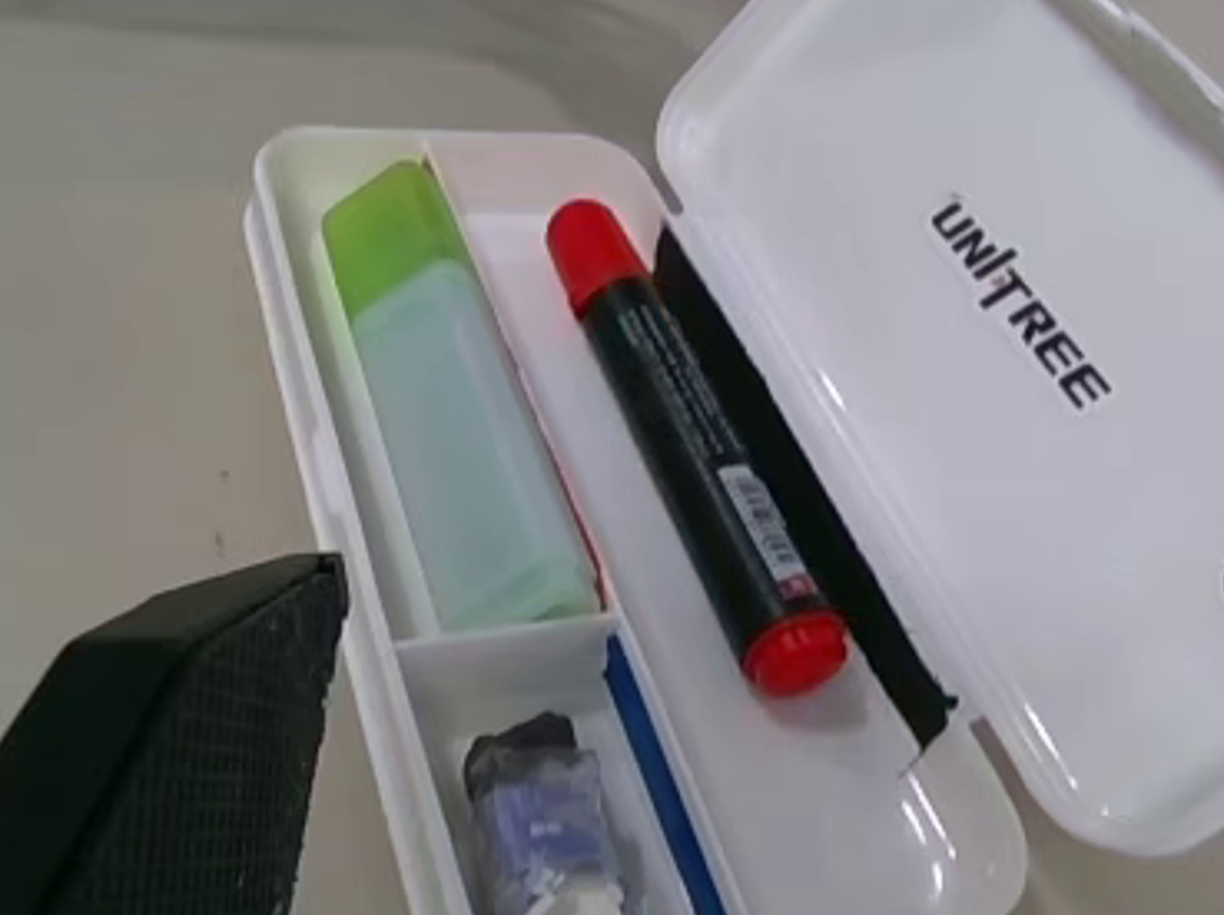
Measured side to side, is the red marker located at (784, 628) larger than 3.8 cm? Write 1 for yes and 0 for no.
0
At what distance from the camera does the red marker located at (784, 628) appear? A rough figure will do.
22 cm
